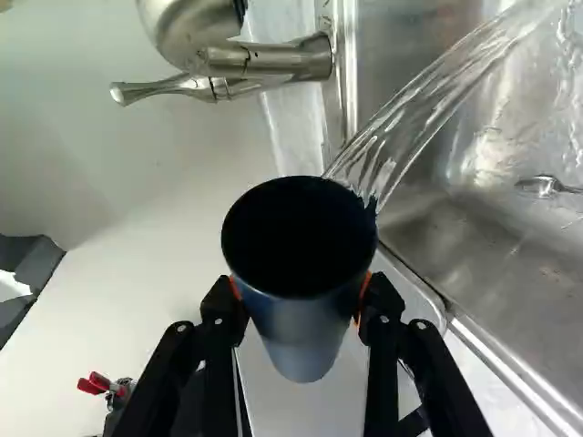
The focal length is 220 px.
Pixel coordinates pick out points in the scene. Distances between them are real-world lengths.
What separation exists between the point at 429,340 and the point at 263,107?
0.412m

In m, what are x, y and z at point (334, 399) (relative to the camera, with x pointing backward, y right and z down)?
(-0.383, 0.063, 0.306)

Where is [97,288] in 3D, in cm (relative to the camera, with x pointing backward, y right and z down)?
(-45.3, -42.3, 12.9)

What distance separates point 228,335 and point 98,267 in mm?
480

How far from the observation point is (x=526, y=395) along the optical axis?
0.216 m

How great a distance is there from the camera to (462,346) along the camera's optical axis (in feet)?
0.923

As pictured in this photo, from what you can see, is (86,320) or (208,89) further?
(86,320)

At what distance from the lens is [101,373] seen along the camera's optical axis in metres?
0.576

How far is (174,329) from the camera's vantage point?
12.0 cm

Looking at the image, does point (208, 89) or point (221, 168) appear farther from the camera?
point (221, 168)

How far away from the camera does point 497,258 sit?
30.1cm

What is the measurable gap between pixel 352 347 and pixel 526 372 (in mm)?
285

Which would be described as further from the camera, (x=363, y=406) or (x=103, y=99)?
(x=363, y=406)

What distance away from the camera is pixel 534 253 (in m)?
0.290

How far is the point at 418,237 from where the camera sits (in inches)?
14.10

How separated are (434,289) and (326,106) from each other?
1.048 feet

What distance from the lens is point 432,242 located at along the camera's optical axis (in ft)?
1.145
